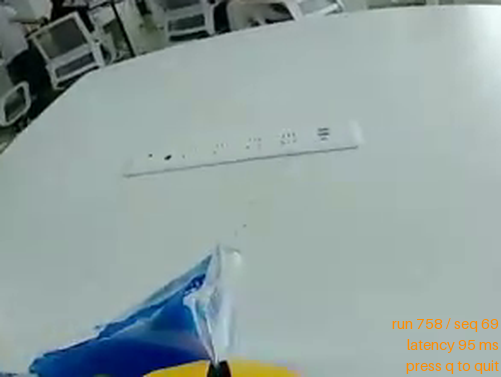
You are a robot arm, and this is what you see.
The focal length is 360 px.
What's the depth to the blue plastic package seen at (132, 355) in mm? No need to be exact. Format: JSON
{"result_mm": 133}
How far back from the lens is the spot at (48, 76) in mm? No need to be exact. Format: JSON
{"result_mm": 2605}
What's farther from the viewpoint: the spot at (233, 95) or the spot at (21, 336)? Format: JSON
{"result": "spot at (233, 95)"}
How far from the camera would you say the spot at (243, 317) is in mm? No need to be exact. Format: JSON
{"result_mm": 251}
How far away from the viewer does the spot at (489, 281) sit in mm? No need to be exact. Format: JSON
{"result_mm": 216}
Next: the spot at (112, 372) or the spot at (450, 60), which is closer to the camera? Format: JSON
{"result": "spot at (112, 372)"}
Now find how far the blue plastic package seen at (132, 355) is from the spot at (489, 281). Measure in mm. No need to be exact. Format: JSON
{"result_mm": 240}
